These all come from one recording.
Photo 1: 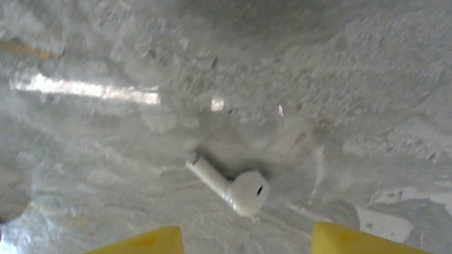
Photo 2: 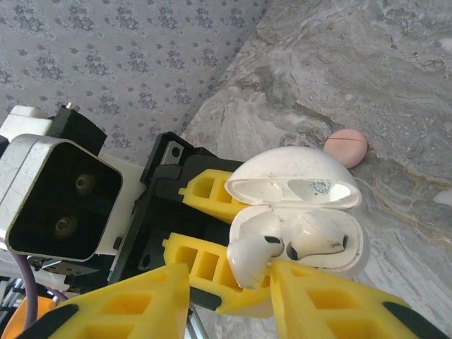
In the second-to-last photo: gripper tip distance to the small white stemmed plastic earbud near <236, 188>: 1.0 inches
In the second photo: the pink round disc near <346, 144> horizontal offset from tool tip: right 5.4 inches
